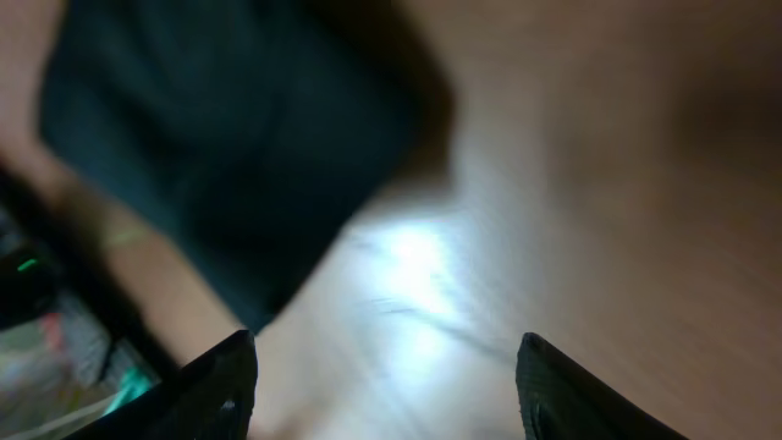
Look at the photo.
**Question:** Straight-line distance, gripper fingertips to the black fabric at (218, 110) (metres)? A rough figure will do. Return JSON.
**Answer:** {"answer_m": 0.17}

